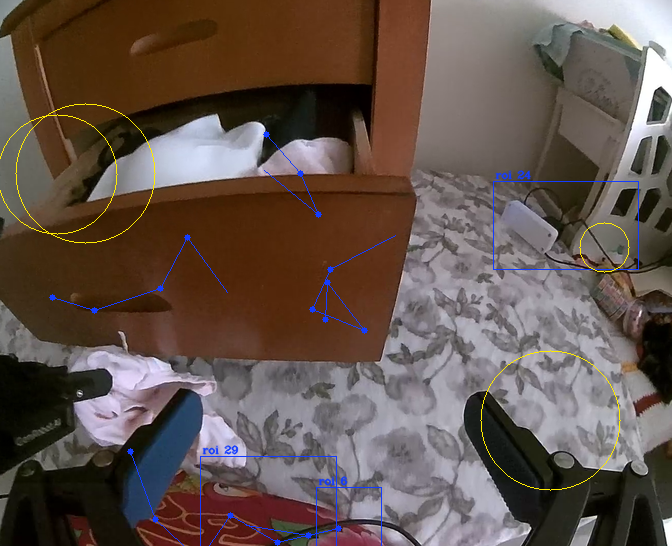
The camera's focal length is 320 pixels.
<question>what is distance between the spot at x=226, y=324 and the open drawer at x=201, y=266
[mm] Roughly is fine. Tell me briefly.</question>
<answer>roughly 53 millimeters</answer>
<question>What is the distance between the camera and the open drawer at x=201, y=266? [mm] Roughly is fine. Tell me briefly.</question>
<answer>Estimated at 157 millimeters.</answer>
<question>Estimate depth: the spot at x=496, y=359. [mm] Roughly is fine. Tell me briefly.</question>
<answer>Depth: 355 millimeters.</answer>
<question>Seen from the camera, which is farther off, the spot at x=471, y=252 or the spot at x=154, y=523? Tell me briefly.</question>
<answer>The spot at x=471, y=252 is the farther one.</answer>
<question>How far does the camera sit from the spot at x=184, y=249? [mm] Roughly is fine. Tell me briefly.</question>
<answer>It's 148 millimeters away.</answer>
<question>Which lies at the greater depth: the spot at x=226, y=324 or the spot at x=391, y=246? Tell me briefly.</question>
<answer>The farther one is the spot at x=226, y=324.</answer>
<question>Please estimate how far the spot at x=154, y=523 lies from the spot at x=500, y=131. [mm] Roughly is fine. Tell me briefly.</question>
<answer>Around 847 millimeters.</answer>
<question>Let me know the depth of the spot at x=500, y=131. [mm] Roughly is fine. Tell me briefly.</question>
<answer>Approximately 605 millimeters.</answer>
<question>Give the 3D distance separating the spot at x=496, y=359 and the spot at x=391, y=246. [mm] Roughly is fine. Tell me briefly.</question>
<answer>It's about 300 millimeters.</answer>
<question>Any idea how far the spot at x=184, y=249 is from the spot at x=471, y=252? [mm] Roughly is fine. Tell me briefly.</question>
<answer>They're about 453 millimeters apart.</answer>
